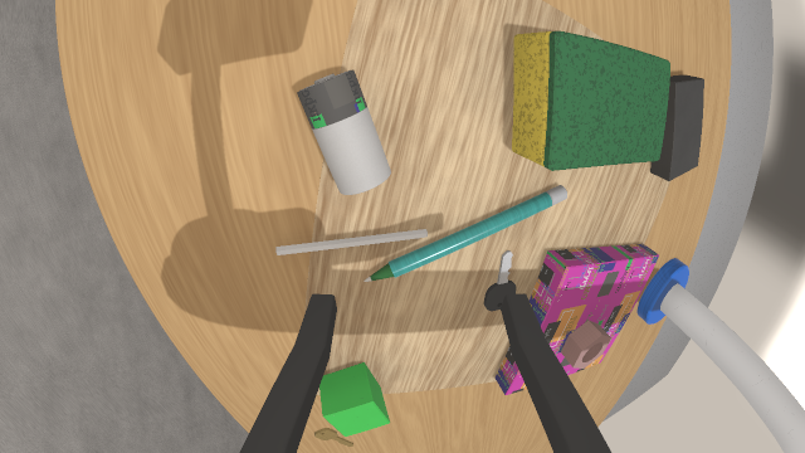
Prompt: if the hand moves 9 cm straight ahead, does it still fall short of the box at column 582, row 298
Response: No

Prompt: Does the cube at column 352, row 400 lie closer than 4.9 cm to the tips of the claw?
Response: No

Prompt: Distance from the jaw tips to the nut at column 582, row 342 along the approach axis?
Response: Approx. 3.8 cm

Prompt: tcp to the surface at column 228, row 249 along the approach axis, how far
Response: Approx. 3.6 cm

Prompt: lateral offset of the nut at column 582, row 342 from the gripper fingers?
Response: Right: 14.3 cm

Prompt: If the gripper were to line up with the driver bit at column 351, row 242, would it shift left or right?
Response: Left

